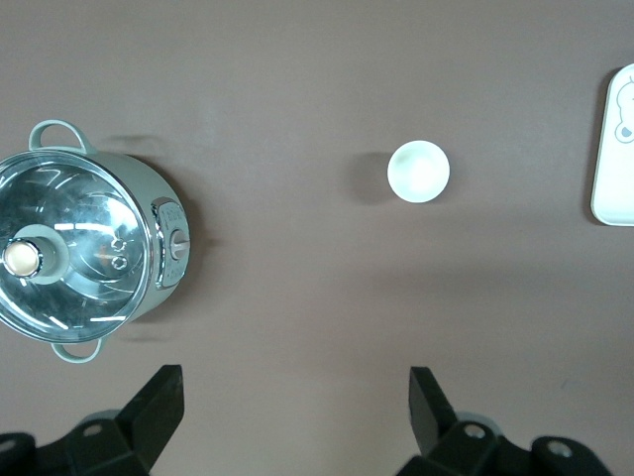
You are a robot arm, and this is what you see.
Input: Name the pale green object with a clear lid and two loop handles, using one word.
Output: Pot
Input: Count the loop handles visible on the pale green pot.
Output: There are two loop handles visible.
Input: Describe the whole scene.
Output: A plain grayish-beige surface is seen from above, with a pale green pot with a clear lid on the left, a small round white object right of center, and a white item with a bear-like drawing partly cut off at the right edge. Two black gripper parts reach in from the bottom of the photo.
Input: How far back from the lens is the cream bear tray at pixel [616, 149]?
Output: 54.0 cm
